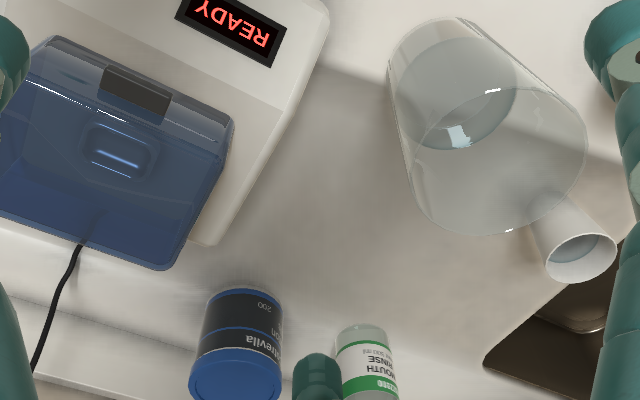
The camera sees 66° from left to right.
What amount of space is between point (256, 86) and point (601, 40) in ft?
0.852

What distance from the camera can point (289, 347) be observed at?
0.658m

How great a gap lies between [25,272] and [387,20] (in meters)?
0.485

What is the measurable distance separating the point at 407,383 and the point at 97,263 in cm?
45.6

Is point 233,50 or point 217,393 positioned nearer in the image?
point 233,50

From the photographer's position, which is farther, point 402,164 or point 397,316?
point 397,316

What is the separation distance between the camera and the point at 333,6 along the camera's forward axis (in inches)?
15.72

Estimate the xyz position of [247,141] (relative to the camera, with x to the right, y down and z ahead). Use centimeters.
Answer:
(-5.3, -4.3, 35.7)

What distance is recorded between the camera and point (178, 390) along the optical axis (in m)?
0.605

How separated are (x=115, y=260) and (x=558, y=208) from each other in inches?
18.85

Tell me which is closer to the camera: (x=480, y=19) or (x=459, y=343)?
(x=480, y=19)

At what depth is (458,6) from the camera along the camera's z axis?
0.402 meters

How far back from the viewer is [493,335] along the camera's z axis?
654mm

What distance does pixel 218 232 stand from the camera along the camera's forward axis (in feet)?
1.341

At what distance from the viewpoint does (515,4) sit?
402 millimetres

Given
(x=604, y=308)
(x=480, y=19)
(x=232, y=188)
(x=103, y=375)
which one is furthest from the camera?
(x=604, y=308)

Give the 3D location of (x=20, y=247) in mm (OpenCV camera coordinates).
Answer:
(-332, 53, 542)

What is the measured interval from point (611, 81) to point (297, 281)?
512mm

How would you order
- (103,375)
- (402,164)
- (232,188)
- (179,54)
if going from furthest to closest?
(103,375) → (402,164) → (232,188) → (179,54)

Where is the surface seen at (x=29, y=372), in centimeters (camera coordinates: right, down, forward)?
(-3.6, 2.1, 6.0)

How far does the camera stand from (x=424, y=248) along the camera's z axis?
1.832 ft

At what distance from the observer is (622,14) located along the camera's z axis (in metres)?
0.102

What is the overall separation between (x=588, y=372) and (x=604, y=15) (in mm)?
933
